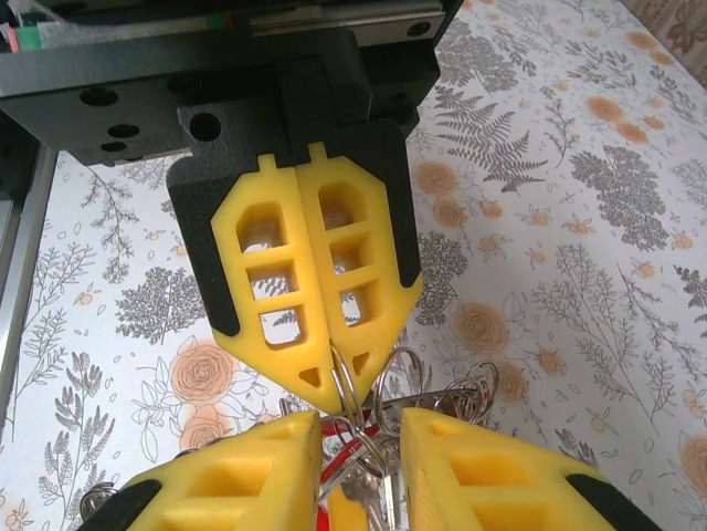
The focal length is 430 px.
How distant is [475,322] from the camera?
1.042 feet

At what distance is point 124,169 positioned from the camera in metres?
0.36

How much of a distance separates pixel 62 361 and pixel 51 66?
255 mm

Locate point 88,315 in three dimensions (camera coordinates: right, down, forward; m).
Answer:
(-0.182, 0.034, 0.291)

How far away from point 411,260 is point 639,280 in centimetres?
33.2

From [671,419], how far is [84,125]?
36.6 cm

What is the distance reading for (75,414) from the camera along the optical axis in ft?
0.85

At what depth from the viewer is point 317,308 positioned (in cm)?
10.0

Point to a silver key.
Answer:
[371, 499]

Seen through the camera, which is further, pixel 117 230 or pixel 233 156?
pixel 117 230

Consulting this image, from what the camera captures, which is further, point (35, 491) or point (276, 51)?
point (35, 491)

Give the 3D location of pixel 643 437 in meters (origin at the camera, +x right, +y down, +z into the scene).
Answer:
(0.191, 0.115, 0.284)

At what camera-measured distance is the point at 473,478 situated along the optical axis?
71mm

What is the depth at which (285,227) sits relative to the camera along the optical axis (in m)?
0.10

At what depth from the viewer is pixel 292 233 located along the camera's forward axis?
0.312ft

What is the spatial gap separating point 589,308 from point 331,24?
31.3cm

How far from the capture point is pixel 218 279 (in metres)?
0.09

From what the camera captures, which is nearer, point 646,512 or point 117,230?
point 646,512
